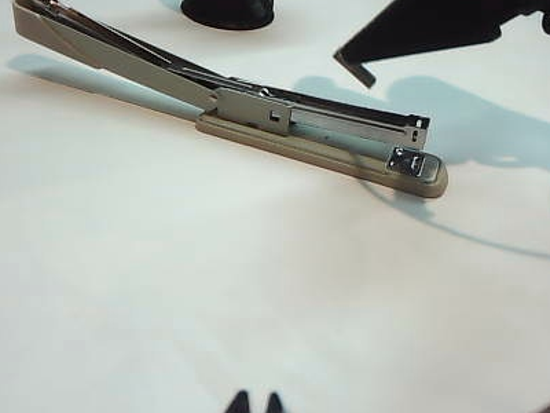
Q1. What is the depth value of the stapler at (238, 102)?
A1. 15in

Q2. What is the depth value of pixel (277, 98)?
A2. 15in

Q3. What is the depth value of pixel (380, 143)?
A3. 15in

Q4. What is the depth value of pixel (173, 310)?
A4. 11in

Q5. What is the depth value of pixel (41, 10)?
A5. 16in

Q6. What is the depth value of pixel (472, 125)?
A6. 17in

